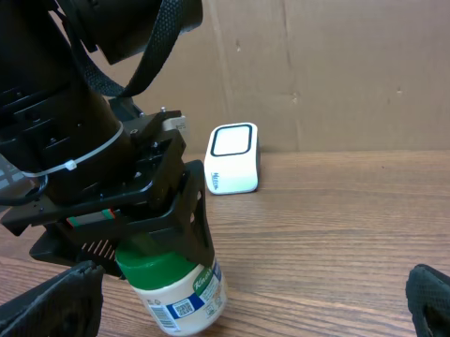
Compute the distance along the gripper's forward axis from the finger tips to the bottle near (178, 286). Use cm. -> 9.0 centimetres
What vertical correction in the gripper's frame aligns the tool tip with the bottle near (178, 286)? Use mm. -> 97 millimetres down
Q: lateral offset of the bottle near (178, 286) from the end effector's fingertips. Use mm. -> 61 millimetres left
